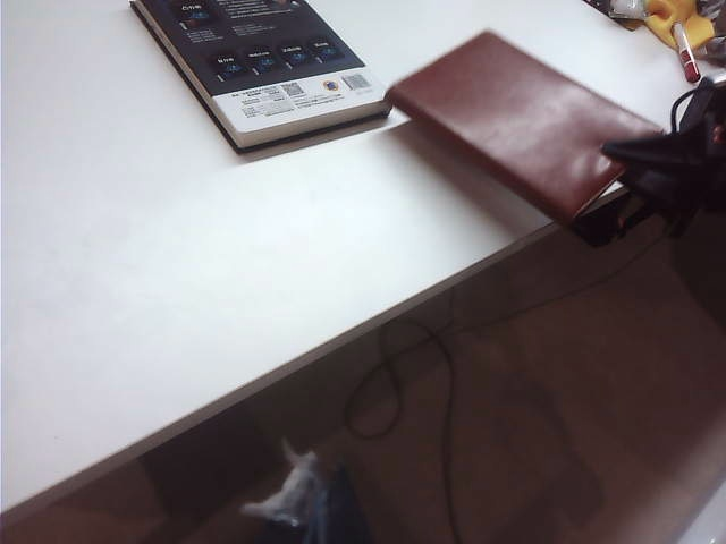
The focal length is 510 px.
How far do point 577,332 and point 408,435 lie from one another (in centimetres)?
59.8

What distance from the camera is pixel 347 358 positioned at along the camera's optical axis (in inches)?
48.20

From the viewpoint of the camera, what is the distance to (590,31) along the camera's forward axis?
0.787 metres

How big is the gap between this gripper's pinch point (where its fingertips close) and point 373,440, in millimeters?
1076

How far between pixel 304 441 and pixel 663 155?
2.892 feet

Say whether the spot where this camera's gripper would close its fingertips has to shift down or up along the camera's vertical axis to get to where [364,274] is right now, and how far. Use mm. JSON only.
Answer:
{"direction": "up", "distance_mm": 37}

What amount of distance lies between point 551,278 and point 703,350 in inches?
18.54

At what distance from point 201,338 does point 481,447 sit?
957 millimetres

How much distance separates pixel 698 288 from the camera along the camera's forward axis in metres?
1.637

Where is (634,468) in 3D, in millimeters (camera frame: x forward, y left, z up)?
(1223, -619, -462)

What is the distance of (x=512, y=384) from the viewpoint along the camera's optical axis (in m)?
1.282

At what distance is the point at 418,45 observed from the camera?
2.113 feet

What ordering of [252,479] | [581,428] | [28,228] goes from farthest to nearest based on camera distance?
[581,428], [252,479], [28,228]

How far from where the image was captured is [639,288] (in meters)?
1.583

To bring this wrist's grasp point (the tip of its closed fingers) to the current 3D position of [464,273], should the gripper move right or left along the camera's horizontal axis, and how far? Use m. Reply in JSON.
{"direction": "right", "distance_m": 0.090}

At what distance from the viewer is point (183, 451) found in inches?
40.04

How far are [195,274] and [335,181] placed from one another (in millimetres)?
158

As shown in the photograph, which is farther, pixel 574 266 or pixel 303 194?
pixel 574 266

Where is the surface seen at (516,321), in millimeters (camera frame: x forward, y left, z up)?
(1406, -393, -131)

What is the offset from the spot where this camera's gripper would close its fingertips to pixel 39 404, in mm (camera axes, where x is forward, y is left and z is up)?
(211, 188, -40)

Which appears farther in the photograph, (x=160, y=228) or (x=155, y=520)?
(x=155, y=520)

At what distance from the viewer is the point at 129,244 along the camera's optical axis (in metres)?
0.383

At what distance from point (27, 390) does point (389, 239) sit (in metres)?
0.279

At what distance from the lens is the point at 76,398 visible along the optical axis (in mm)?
313

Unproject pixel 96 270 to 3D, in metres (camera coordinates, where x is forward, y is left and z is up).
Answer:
(0.365, 0.194, 0.002)

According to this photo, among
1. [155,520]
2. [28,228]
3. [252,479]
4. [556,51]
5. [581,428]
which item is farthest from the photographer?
[581,428]
